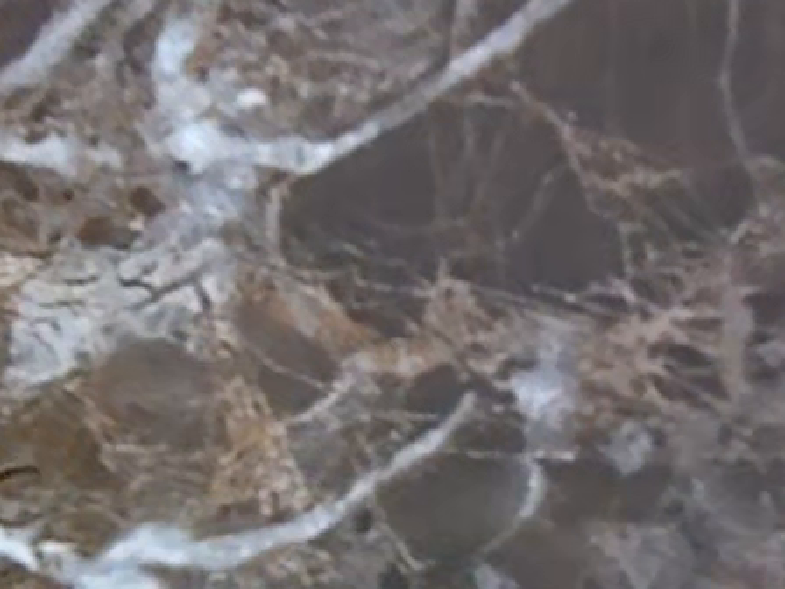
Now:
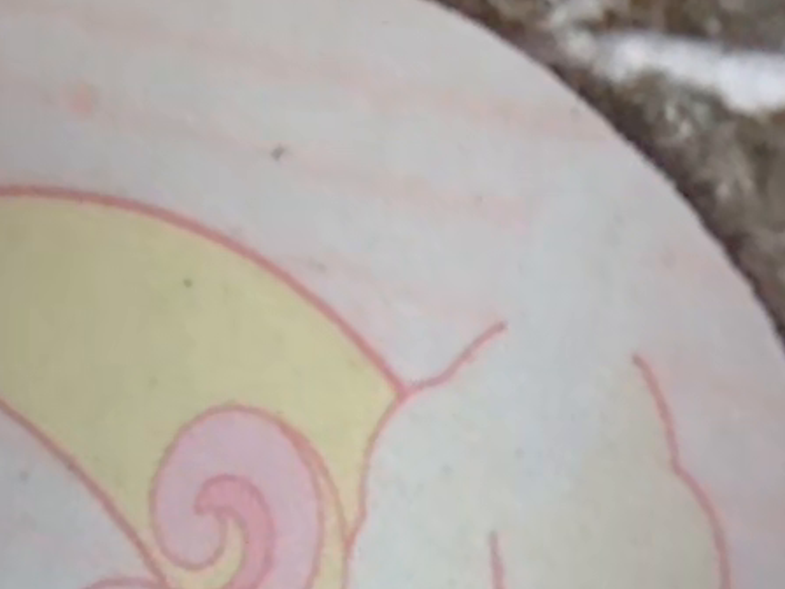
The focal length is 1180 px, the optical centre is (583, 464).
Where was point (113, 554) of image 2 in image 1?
out of view
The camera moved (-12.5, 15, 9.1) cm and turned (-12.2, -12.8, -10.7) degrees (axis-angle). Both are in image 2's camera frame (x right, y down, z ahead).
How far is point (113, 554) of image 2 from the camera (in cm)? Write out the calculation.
Same point in image 1: out of view, so can't triangulate
Depth by eye ≈ 12.9 cm
